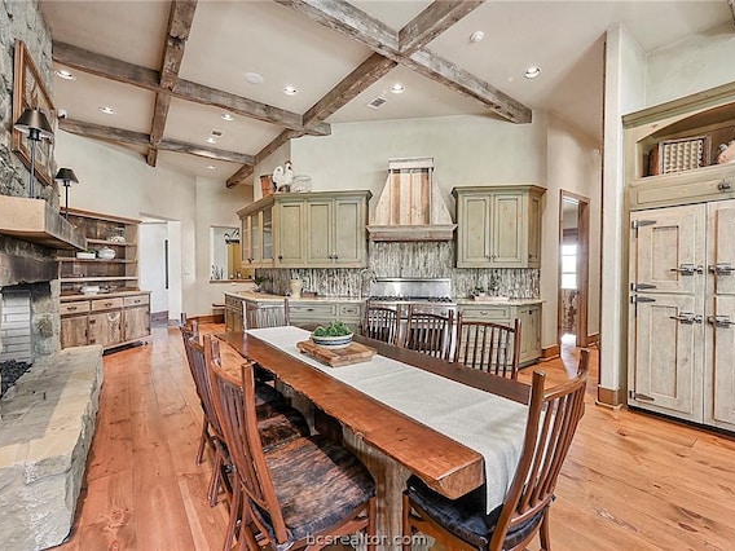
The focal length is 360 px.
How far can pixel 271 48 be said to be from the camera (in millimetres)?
3418

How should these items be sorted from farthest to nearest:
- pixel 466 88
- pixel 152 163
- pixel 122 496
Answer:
pixel 152 163 → pixel 466 88 → pixel 122 496

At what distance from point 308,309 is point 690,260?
3.78 meters

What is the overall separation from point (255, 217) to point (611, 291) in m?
4.96

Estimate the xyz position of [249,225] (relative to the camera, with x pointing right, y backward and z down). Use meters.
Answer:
(-2.07, -6.24, -0.87)

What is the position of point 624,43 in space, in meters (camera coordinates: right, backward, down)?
(2.25, -3.16, -2.04)

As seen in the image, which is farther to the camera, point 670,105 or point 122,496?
point 670,105

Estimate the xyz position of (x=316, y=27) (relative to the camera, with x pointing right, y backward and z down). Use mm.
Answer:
(-450, -3135, -2167)

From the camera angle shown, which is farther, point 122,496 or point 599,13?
point 599,13

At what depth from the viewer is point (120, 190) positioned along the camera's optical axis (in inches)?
236

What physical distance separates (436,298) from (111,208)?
534cm

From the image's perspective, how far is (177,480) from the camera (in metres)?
2.12

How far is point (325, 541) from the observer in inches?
47.0

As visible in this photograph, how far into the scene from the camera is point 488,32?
10.5 feet

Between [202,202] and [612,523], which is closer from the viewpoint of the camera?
[612,523]

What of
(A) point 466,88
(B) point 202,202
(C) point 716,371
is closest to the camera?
(C) point 716,371

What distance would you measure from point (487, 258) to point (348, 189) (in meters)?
2.17

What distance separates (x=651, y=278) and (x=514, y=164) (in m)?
2.44

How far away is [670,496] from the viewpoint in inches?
77.2

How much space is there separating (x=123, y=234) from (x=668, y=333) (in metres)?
7.20

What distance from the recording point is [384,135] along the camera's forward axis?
16.8 feet

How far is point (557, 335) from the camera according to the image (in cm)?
508

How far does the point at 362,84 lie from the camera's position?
378cm
